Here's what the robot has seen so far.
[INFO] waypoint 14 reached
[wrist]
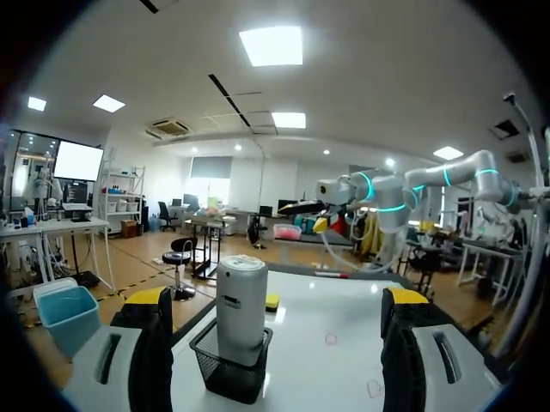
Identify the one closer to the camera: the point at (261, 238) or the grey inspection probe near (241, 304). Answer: grey inspection probe near (241, 304)
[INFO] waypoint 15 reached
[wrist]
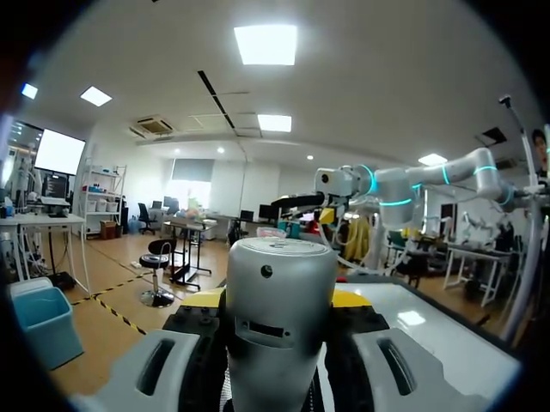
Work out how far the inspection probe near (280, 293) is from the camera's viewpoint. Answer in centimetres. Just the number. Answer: 7
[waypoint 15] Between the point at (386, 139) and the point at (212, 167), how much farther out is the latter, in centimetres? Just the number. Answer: 186
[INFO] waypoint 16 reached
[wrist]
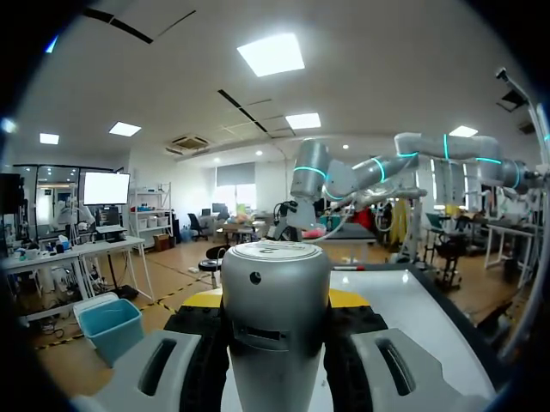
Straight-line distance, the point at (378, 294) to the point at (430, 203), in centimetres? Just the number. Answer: 486
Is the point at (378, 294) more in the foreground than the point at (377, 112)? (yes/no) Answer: yes
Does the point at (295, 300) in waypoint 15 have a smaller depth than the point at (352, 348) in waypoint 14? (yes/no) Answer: yes
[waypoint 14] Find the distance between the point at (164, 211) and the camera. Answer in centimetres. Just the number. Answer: 434
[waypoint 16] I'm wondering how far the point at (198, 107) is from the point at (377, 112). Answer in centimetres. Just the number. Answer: 298
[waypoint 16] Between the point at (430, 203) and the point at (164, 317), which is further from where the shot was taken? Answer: point at (430, 203)
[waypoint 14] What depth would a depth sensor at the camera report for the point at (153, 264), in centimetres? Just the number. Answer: 213
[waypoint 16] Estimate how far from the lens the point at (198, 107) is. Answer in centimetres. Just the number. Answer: 232
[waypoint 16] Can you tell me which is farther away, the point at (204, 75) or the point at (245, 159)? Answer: point at (245, 159)
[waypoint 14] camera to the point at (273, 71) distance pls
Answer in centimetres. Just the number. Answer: 173
